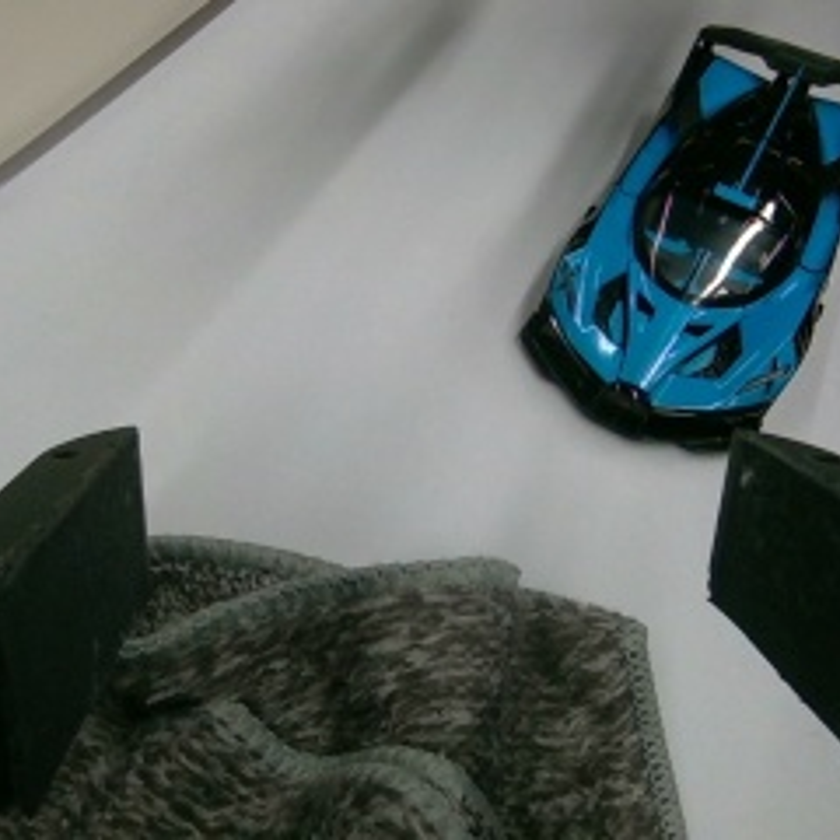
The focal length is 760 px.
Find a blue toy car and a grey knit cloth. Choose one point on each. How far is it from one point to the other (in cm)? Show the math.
Blue toy car: pixel (666, 334), depth ≈ 19.6 cm
Grey knit cloth: pixel (383, 701), depth ≈ 13.1 cm
Difference across the image ≈ 10.3 cm
Depth difference = 19.6 - 13.1 = 6.5 cm
Distance = √(difference across the image² + depth difference²) = √(10.3² + 6.5²) = 12.2 cm
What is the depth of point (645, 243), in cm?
20.9
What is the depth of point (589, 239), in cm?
21.1
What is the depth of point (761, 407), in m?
0.19
